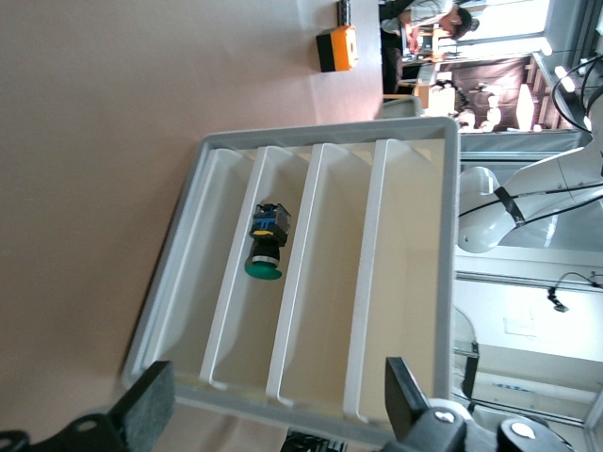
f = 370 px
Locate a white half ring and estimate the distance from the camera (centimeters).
No white half ring in view, so I can't say.
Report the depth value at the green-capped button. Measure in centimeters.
Its depth is about 38.6 centimeters.
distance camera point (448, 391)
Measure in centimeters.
Maybe 26.3 centimeters.
